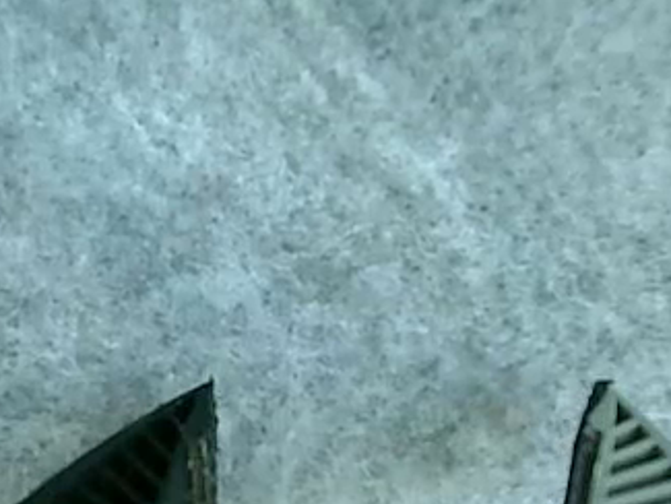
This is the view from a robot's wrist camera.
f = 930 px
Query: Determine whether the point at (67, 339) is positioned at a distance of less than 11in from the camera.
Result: yes
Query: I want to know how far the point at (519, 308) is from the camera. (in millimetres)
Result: It's 127mm away.
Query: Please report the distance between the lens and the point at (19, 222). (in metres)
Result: That's 0.118m.
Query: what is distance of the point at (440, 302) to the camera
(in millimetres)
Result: Somewhere near 126mm.
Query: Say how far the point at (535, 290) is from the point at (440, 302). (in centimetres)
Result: Somewhere around 1.3cm.
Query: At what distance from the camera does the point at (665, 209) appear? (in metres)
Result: Depth: 0.123m.
